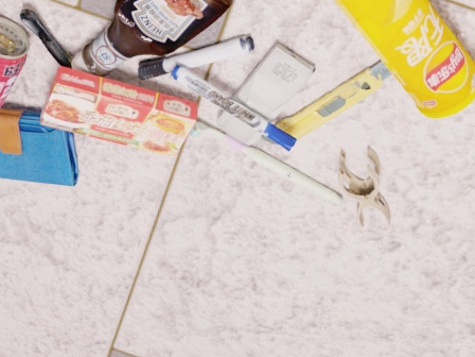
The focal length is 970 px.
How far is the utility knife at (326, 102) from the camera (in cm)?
99.7
